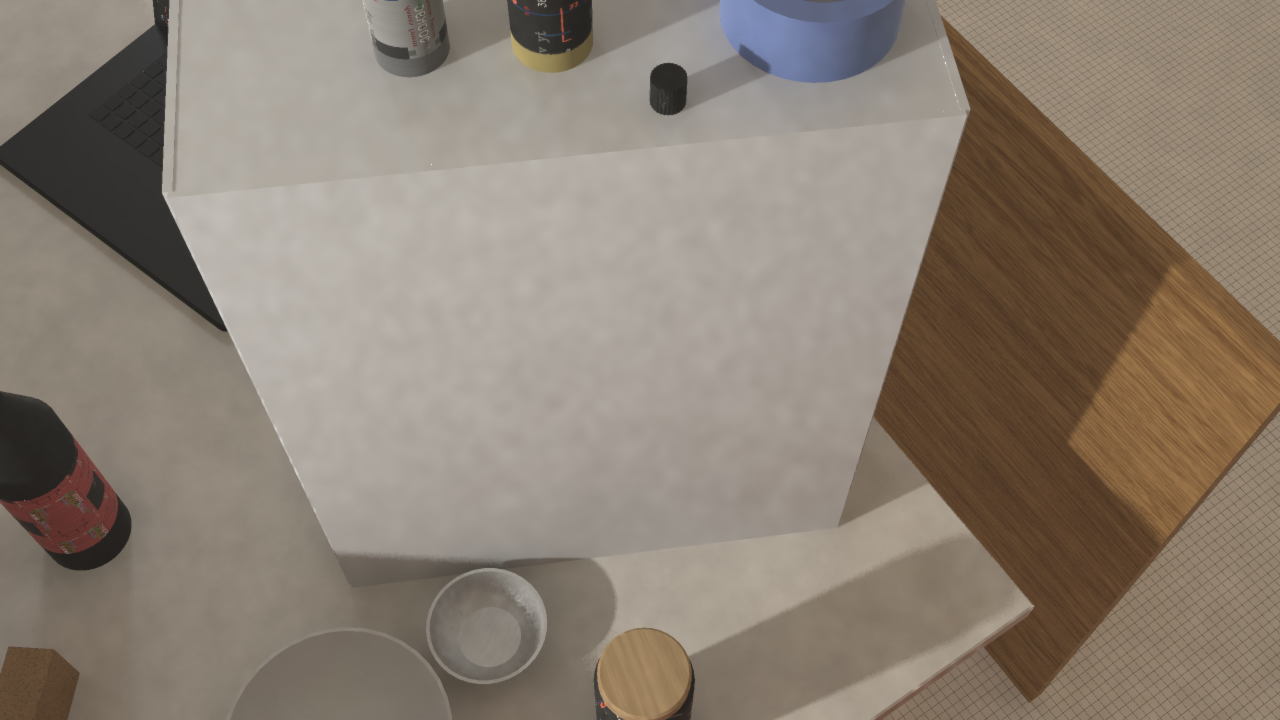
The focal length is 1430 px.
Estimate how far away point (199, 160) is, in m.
0.772
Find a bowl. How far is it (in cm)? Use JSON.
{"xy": [486, 626], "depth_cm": 123.9}
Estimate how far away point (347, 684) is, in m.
1.205
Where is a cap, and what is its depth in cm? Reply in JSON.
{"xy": [668, 88], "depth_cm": 77.2}
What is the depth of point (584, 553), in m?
1.264
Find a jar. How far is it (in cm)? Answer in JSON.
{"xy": [644, 678], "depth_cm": 106.6}
